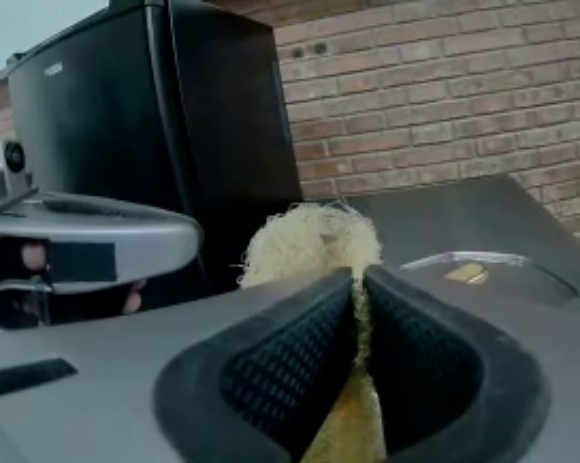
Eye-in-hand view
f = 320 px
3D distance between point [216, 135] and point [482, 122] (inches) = 28
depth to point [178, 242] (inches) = 7
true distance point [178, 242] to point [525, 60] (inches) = 37
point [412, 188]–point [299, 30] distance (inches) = 23
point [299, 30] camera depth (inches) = 32
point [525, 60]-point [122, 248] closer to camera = point [122, 248]
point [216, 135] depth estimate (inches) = 19
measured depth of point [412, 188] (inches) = 35
